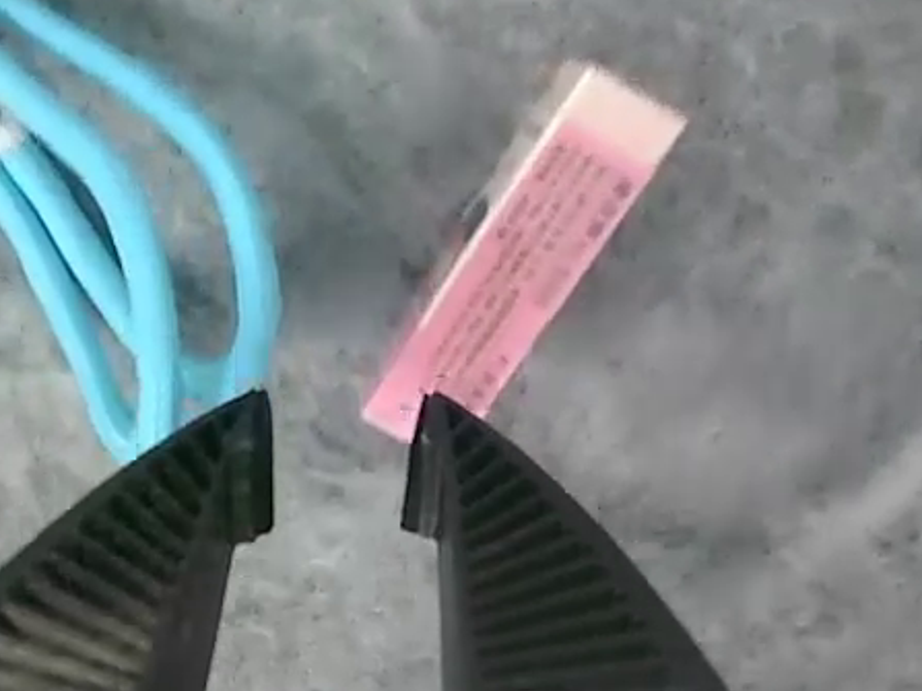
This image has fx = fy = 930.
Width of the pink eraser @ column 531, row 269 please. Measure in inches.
0.7
